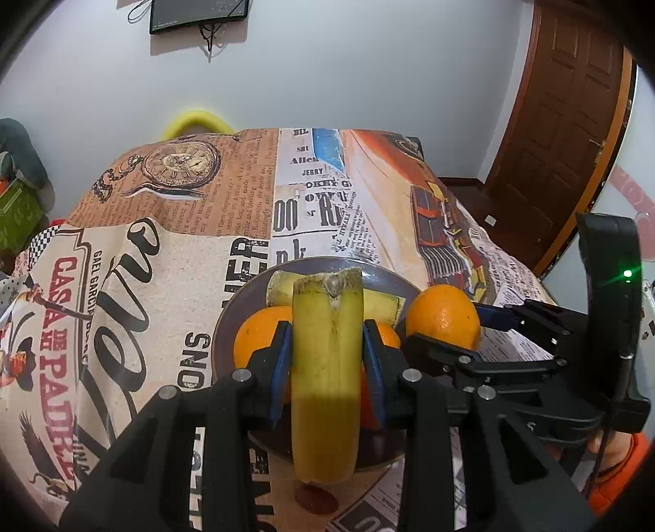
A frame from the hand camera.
Prompt: how far away is the spot at (x=310, y=214) from the spot at (x=331, y=119)
Give it in m. Roughly is fine.
Response: Close to 1.04 m.

Prompt: Of the two, the spot at (x=488, y=213) and the spot at (x=178, y=380), which is closest to the camera?
Response: The spot at (x=178, y=380) is closest.

Prompt: am i right that the spot at (x=312, y=89) is further from camera than the spot at (x=310, y=214)
Response: Yes

Prompt: Please report the distance between the lens and the spot at (x=309, y=262). Give it in m. Roughly is fine.
Response: Approximately 0.25 m.

Prompt: Check: the spot at (x=331, y=119) nearer than 2.8 m to camera?
Response: Yes

Prompt: Camera-to-spot at (x=334, y=65) range, in m? Roughly is fine.
Response: 0.90 m, roughly.

Prompt: Report the point-to-point distance between the spot at (x=334, y=65) and the spot at (x=312, y=89). Give it in m. Roughly is fine.
Response: approx 0.16 m

